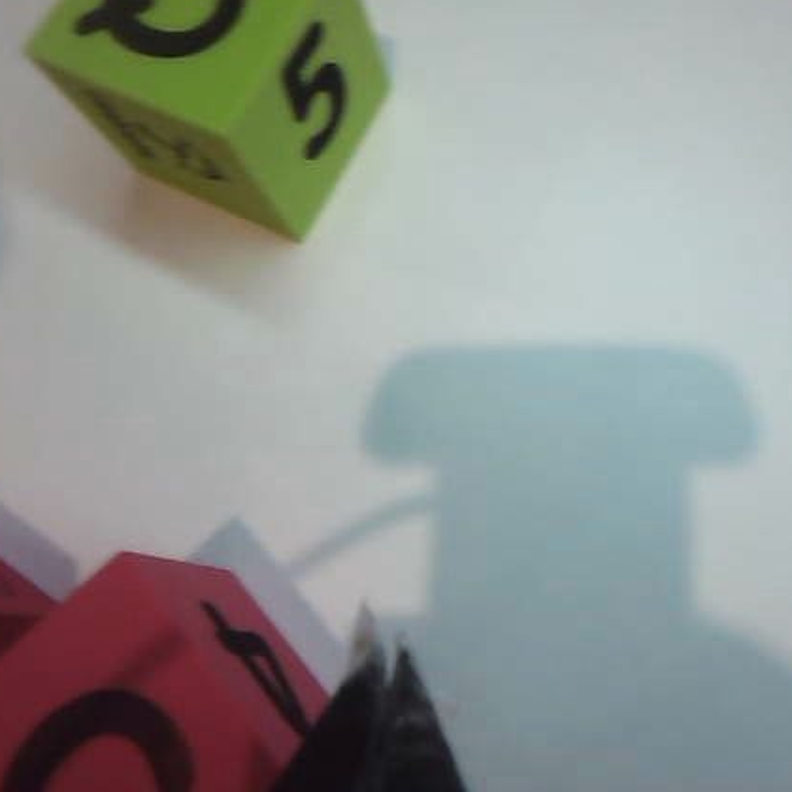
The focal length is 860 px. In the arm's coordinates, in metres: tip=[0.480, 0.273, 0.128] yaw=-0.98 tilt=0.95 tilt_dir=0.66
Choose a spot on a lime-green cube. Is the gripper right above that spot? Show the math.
Lime-green cube: at (212, 38)
Where the gripper would land: (471, 681)
Error right in the image ≈ -0.050 m
Error up in the image ≈ 0.121 m
Image right, in the arm's axes = (cos(yaw), sin(yaw)) = (cos(-0.98), sin(-0.98)) = (0.557, -0.830)
Image up, in the arm's axes = (-sin(yaw), cos(yaw)) = (0.830, 0.557)
Move = error right × image right + error up × image up = -0.050 × (0.557, -0.830) + 0.121 × (0.830, 0.557) = (0.073, 0.109) m
Target = tip + move = (0.480, 0.273) + (0.073, 0.109) = (0.553, 0.382) m
Length of the move = √(0.073² + 0.109²) = 0.131 m
Lined up (within 0.02 m)? 0.131 ≥ 0.02, so no
